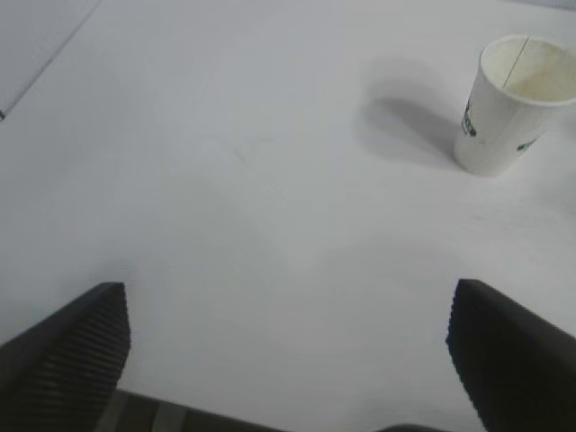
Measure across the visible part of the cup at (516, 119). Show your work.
Physical size: about 12.2 cm
Opposite edges: (501, 172), (539, 39)
Size in pixels = sqrt((539 - 501)^2 + (172 - 39)^2) = 138 px
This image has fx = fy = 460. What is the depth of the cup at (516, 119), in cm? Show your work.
Depth = focal length * physical size / size in pixels = 460 * 12.2 / 138 = 40.7 cm
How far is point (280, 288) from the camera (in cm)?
39.4
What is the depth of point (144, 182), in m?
0.45
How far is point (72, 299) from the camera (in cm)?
38.3
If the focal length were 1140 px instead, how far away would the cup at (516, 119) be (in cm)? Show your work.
Depth = focal length * physical size / size in pixels = 1140 * 12.2 / 138 = 100.8 cm
